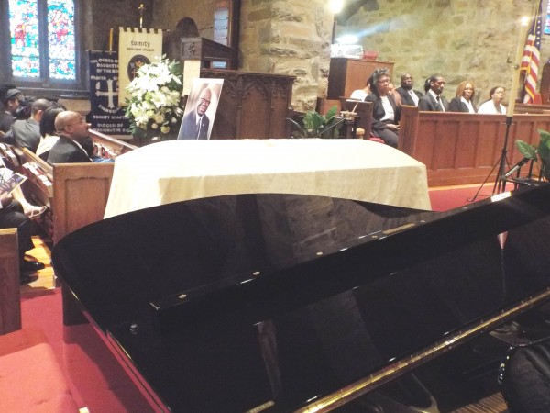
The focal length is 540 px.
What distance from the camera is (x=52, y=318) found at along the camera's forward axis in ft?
9.75

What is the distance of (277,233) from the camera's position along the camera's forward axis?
2000 mm

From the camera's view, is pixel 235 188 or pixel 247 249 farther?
pixel 235 188

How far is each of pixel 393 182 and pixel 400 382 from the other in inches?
60.8

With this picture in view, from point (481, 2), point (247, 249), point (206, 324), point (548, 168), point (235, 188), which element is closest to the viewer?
point (206, 324)

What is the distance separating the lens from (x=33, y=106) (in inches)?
235

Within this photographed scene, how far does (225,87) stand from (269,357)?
445 centimetres

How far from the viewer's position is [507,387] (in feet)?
3.90

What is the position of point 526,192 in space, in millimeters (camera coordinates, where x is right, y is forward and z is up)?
(964, 2053, 54)

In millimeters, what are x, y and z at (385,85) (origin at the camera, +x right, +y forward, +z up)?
(1404, 6809, 1532)

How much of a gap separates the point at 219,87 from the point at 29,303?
213cm

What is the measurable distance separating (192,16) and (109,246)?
8445 mm

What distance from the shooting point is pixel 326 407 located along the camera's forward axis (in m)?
1.05

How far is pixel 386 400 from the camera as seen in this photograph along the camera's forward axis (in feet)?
4.66

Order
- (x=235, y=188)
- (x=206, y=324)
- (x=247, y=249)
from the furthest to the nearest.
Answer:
1. (x=235, y=188)
2. (x=247, y=249)
3. (x=206, y=324)

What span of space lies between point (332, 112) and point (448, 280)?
3.25 meters

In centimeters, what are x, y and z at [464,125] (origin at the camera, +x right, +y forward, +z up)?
(243, 687, 104)

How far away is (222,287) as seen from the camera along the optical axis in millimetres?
1220

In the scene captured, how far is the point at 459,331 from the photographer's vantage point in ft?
4.50

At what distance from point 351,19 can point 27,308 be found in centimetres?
1182

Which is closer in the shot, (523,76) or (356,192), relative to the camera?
(356,192)

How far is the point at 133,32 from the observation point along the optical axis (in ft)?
26.6

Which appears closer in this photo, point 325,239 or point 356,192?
point 325,239
